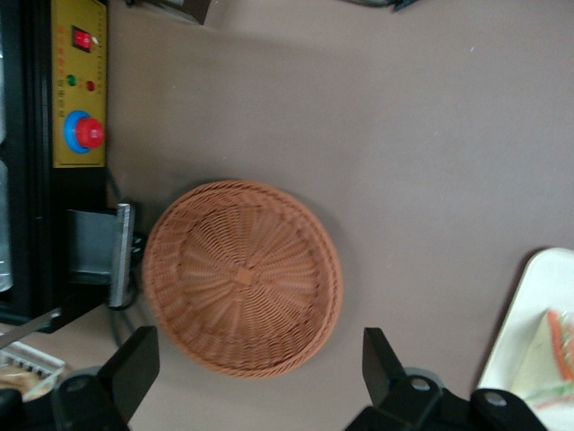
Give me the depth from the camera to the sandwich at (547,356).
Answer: 48.6 centimetres
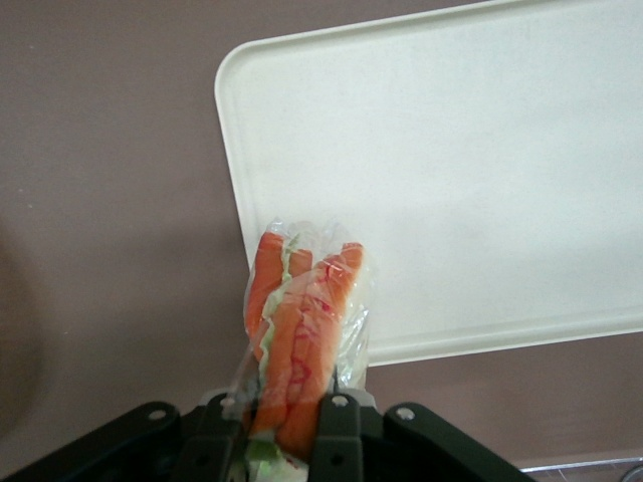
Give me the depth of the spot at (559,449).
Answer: 36.2 centimetres
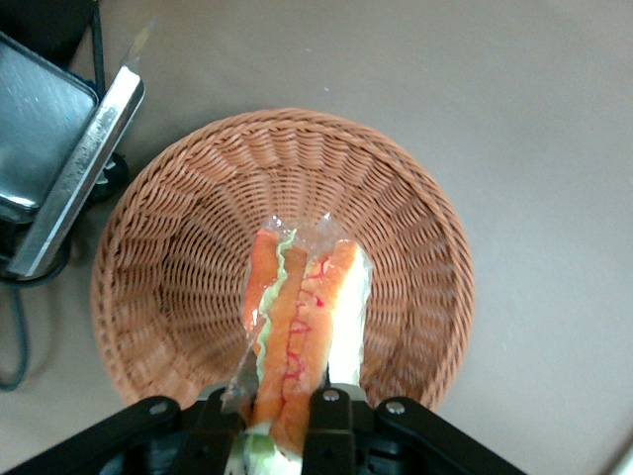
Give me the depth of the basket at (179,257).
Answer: 32.3 centimetres
